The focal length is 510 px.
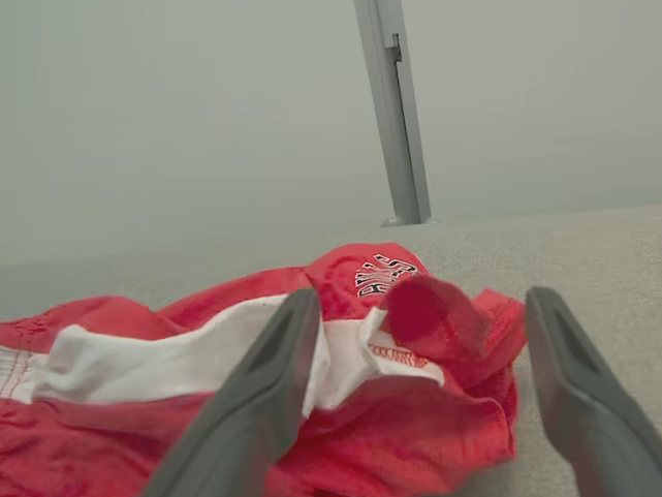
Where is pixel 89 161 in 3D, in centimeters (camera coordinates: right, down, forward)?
(-39.7, -14.4, 91.6)

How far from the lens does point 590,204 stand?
695 millimetres

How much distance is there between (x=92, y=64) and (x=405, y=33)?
1.580ft

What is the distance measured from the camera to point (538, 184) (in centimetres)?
70.5

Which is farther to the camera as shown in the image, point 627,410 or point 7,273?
point 7,273

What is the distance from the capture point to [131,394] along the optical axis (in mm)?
173

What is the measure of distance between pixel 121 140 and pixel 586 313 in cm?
80.0

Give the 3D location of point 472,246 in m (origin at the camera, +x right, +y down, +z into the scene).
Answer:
(0.111, -0.002, 0.387)

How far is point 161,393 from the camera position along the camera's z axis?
0.558 ft

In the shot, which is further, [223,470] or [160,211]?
[160,211]

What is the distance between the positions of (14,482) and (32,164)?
2.944ft

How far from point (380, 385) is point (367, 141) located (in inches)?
24.63

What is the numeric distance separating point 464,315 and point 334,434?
67 mm

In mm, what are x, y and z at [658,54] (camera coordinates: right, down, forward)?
(409, -246, 581)

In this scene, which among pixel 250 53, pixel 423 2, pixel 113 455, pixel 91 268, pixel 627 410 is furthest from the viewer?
pixel 250 53

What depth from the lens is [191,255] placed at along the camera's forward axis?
19.77 inches

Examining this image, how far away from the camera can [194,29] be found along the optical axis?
759mm

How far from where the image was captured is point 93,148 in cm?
90.1

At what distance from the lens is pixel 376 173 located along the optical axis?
0.788 metres

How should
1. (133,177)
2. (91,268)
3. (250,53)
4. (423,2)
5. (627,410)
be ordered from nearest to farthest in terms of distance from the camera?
(627,410)
(91,268)
(423,2)
(250,53)
(133,177)

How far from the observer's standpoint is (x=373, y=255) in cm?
31.1

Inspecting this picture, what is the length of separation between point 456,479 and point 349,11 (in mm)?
650

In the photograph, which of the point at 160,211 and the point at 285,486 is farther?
the point at 160,211
